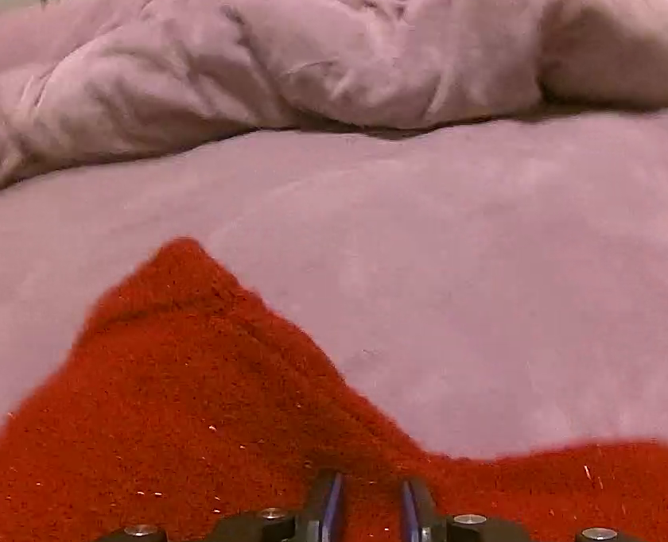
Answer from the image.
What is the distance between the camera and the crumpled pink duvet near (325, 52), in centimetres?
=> 60.6 centimetres
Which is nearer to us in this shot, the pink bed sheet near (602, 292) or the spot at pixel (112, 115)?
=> the pink bed sheet near (602, 292)
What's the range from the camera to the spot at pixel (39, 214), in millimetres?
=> 581 millimetres
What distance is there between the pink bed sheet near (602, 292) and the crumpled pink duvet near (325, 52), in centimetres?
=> 42.0 centimetres
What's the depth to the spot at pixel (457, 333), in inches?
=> 11.4 inches
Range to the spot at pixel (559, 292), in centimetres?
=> 30.8 centimetres
